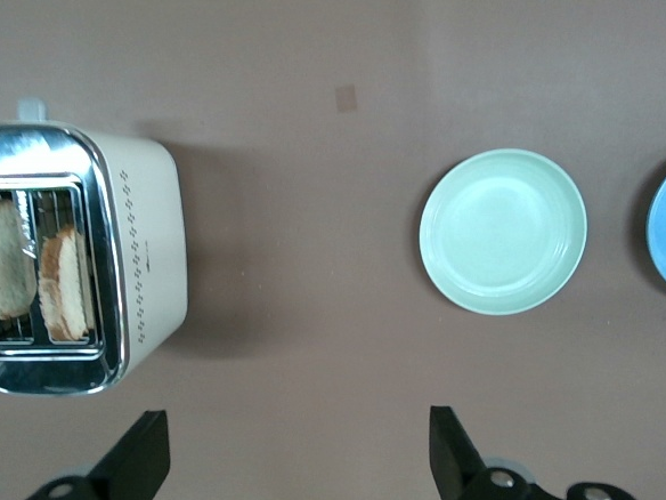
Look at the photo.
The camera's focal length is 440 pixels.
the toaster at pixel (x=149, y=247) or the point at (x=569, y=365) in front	the toaster at pixel (x=149, y=247)
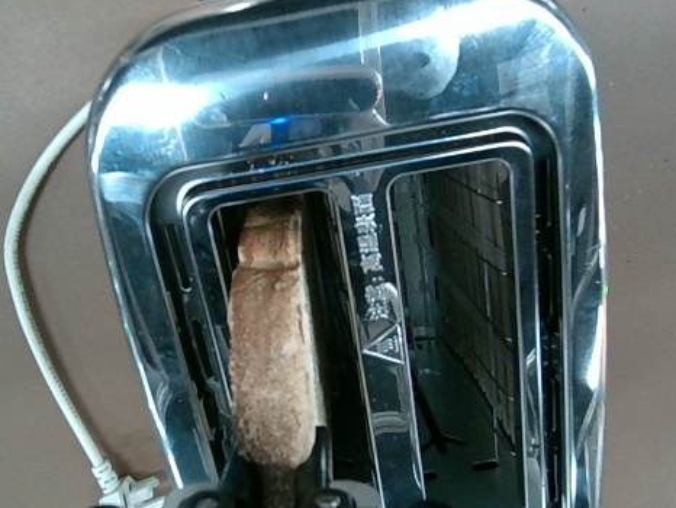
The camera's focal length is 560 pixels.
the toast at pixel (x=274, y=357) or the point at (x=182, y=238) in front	the toast at pixel (x=274, y=357)
